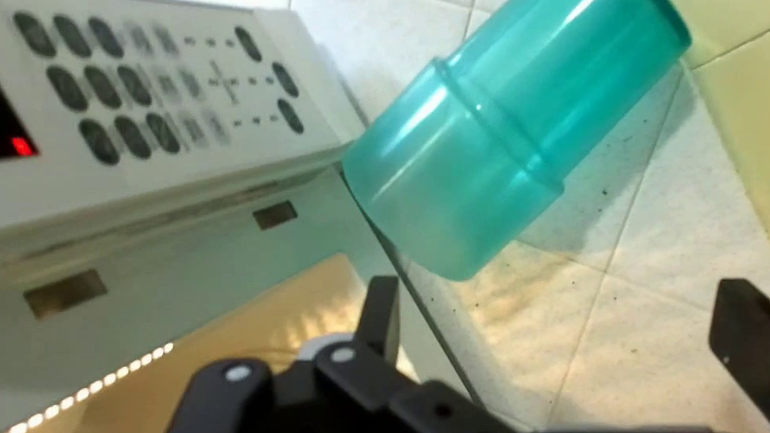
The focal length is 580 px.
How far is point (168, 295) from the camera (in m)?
0.215
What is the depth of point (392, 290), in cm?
14.6
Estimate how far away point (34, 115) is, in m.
0.170
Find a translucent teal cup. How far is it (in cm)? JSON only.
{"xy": [457, 166], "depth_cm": 24.0}
